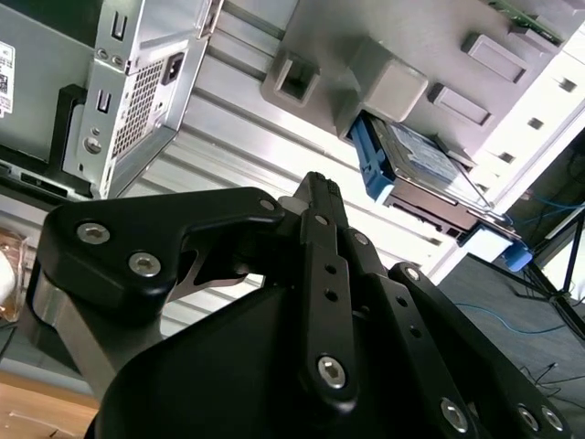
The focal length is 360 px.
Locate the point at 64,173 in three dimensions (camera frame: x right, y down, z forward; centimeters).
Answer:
(-13.2, -2.6, 20.8)

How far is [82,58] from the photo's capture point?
18.2 cm

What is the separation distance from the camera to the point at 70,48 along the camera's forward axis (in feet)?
0.591

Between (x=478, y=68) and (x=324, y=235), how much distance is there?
0.289m

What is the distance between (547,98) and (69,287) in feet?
1.339

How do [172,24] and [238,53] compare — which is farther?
[238,53]

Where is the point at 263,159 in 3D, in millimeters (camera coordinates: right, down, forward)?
(-29, -61, 380)

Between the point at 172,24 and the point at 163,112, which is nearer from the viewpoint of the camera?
the point at 172,24

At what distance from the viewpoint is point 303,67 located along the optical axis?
31.1 centimetres

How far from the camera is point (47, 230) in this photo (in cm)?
7.2

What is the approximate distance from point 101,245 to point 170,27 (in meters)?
0.175

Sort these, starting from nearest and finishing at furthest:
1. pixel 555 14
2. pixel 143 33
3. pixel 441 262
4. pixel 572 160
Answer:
pixel 143 33 < pixel 555 14 < pixel 441 262 < pixel 572 160

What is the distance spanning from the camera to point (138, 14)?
0.158m

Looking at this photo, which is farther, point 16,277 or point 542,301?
point 542,301

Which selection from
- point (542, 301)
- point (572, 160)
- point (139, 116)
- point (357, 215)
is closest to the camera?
point (139, 116)

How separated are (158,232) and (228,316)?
2.6cm

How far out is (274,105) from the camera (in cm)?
34.9

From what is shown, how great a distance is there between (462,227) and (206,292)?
13.70 inches

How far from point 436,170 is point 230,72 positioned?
20.3 centimetres

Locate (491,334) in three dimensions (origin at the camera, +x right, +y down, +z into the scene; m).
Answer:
(0.929, 0.542, 1.666)

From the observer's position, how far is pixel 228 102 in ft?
1.146

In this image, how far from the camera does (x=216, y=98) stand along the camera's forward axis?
348mm

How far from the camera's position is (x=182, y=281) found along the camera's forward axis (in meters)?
0.096
